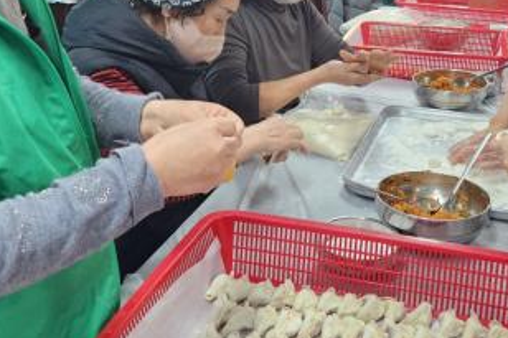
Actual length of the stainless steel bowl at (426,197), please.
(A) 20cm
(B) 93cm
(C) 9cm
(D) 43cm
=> A
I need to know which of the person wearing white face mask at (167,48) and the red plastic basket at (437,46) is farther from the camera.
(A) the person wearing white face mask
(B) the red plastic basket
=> B
